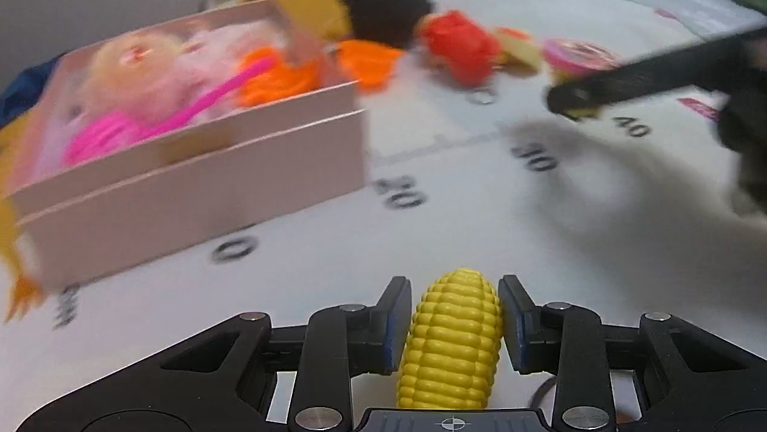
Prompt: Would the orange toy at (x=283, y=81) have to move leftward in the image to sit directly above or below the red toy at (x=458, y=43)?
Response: no

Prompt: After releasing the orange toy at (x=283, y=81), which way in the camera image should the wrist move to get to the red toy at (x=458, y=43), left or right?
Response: right

